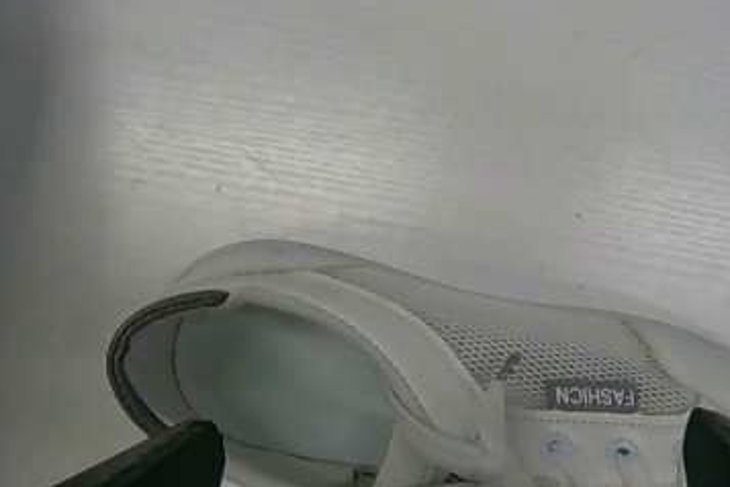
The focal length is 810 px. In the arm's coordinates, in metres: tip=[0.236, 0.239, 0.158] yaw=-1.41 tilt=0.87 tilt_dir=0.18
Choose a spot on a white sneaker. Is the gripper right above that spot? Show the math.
White sneaker: at (403, 408)
Spot straight below the gripper: (464, 405)
Offset right in the image: about -0.016 m
Offset up in the image: about 0.000 m
Image right, in the arm's axes = (cos(yaw), sin(yaw)) = (cos(-1.41), sin(-1.41)) = (0.160, -0.987)
Image up, in the arm's axes = (-sin(yaw), cos(yaw)) = (0.987, 0.160)
Move = offset right * image right + offset up * image up = -0.016 * (0.160, -0.987) + 0.000 * (0.987, 0.160) = (-0.003, 0.016) m
Target = tip + move = (0.236, 0.239) + (-0.003, 0.016) = (0.233, 0.255) m
Distance to move = sqrt((-0.003)^2 + 0.016^2) = 0.016 m
Lined up (within 0.02 m)? 0.016 < 0.02, so yes
